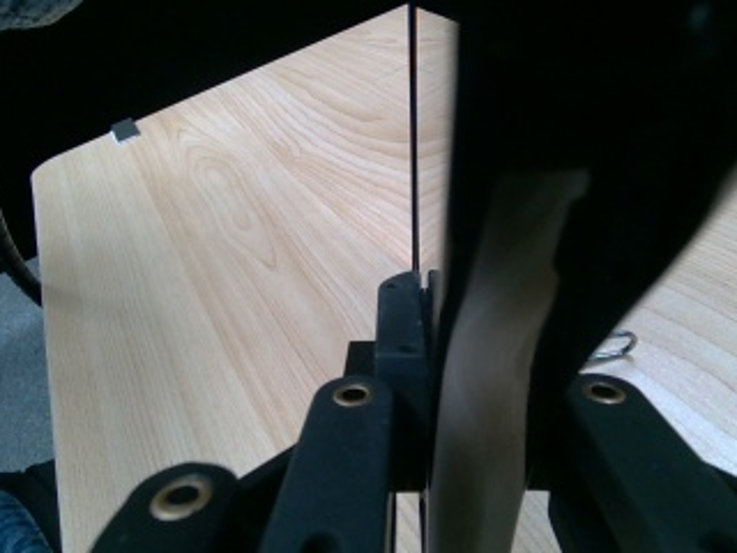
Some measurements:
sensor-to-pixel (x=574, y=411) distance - 6.7 centimeters.
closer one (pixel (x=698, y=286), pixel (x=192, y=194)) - Pixel (x=698, y=286).
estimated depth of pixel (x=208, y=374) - 23.6 centimeters.
